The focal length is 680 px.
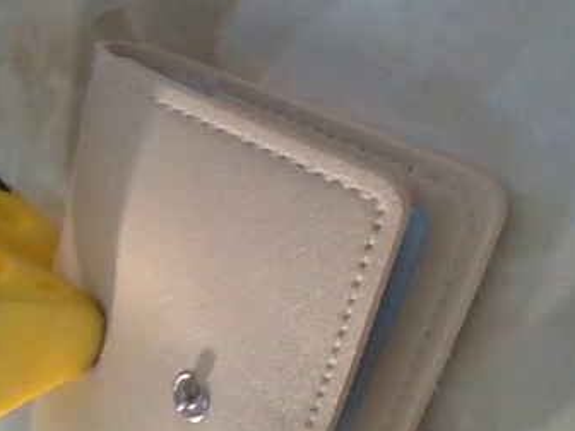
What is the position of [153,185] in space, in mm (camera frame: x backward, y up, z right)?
(-120, 5, -24)

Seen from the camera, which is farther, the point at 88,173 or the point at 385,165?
the point at 88,173

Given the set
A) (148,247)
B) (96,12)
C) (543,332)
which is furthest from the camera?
(96,12)

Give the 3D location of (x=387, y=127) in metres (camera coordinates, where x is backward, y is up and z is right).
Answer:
(-0.110, 0.014, 0.016)

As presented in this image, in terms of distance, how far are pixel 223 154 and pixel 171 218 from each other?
1.7cm

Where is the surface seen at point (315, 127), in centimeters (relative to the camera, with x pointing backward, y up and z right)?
(-11.5, 1.5, 0.5)

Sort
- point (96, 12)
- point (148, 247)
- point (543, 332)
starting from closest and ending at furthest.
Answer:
point (543, 332), point (148, 247), point (96, 12)

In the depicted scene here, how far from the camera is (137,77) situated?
12.0cm

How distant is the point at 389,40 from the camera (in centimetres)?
10.9

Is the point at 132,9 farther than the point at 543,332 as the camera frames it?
Yes

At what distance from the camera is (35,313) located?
121mm

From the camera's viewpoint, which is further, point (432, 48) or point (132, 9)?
point (132, 9)

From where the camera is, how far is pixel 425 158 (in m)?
0.106

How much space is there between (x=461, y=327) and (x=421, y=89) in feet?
0.122

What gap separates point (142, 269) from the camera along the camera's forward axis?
0.407 feet

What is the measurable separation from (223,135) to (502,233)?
0.147ft

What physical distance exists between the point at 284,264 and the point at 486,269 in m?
0.030

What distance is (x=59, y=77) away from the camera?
159 mm

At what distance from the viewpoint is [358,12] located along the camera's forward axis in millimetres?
111

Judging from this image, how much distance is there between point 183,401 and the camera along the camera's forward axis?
0.119m

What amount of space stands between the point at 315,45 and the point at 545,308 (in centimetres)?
5.6

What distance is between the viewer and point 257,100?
4.84 inches
